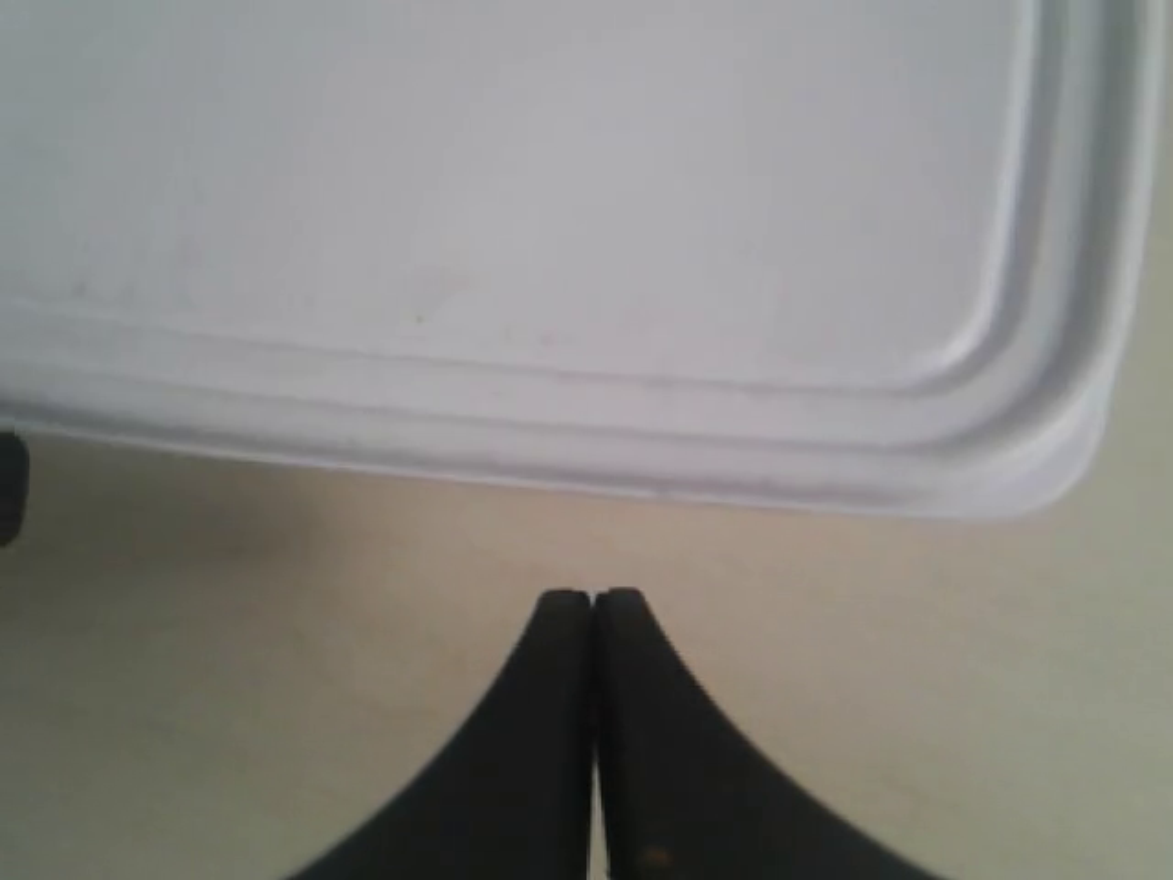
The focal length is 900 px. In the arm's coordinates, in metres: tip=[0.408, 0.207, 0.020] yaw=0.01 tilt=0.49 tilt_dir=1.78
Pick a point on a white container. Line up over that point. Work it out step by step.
White container: pixel (759, 252)
Going straight down, the gripper lands at: (613, 620)
Gap right in the image ≈ 0.027 m
Gap up in the image ≈ 0.070 m
Image right, in the arm's axes = (cos(yaw), sin(yaw)) = (cos(0.01), sin(0.01)) = (1.000, 0.010)
Image up, in the arm's axes = (-sin(yaw), cos(yaw)) = (-0.010, 1.000)
Move = gap right * image right + gap up * image up = 0.027 * (1.000, 0.010) + 0.070 * (-0.010, 1.000) = (0.026, 0.070) m
Target = tip + move = (0.408, 0.207) + (0.026, 0.070) = (0.434, 0.277) m
Length of the move = sqrt(0.026^2 + 0.070^2) = 0.075 m
Lined up to begin with (within 0.02 m)? 0.075 >= 0.02, so no
